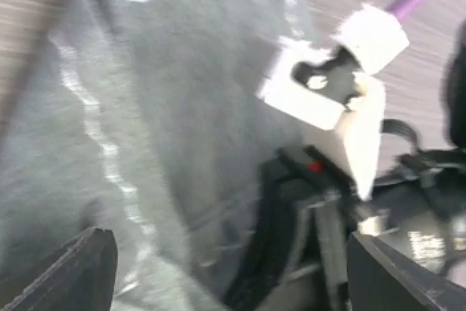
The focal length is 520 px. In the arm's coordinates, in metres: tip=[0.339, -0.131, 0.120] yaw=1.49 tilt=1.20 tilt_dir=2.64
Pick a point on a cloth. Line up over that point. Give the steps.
Cloth: at (139, 138)
Where the gripper would land: (50, 248)
Offset right in the image ≈ 0.043 m
Offset up in the image ≈ 0.056 m
Image right, in the arm's axes = (cos(yaw), sin(yaw)) = (cos(1.49), sin(1.49)) = (0.081, 0.997)
Image up, in the arm's axes = (-sin(yaw), cos(yaw)) = (-0.997, 0.081)
Move = offset right × image right + offset up × image up = 0.043 × (0.081, 0.997) + 0.056 × (-0.997, 0.081) = (-0.052, 0.047) m
Target = tip + move = (0.339, -0.131) + (-0.052, 0.047) = (0.287, -0.084) m
Length of the move = √((-0.052)² + 0.047²) = 0.070 m
Lined up before the move (within 0.02 m)? 0.070 ≥ 0.02, so no
